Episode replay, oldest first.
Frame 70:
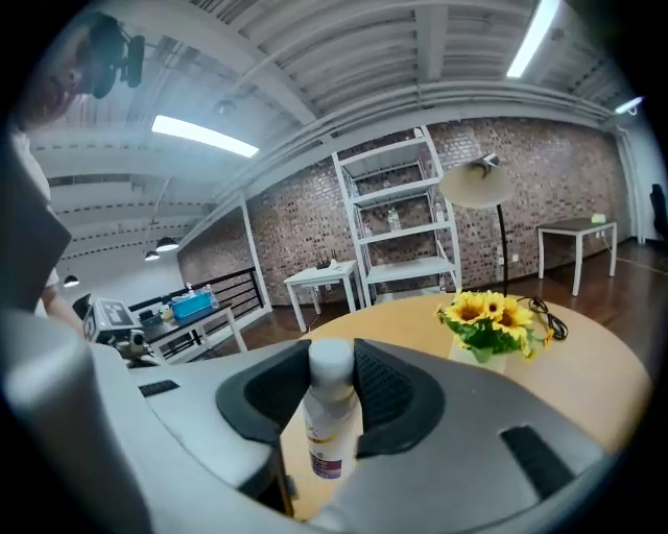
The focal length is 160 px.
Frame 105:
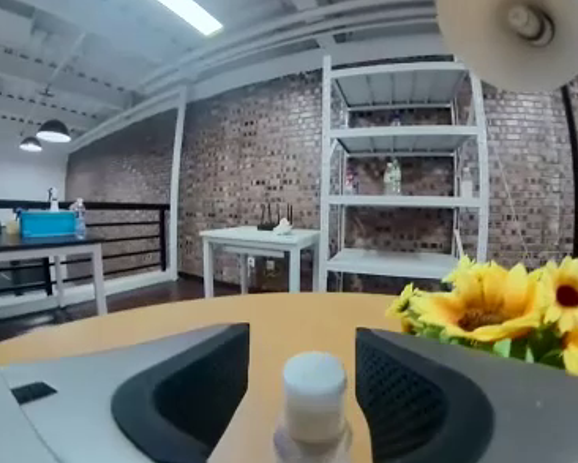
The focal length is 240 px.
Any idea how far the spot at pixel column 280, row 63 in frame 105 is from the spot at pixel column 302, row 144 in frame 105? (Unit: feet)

3

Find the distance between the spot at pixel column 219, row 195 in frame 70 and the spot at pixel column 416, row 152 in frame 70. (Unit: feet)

12

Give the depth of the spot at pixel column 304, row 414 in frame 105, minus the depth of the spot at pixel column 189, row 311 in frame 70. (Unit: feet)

-4

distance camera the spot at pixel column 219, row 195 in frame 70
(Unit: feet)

9

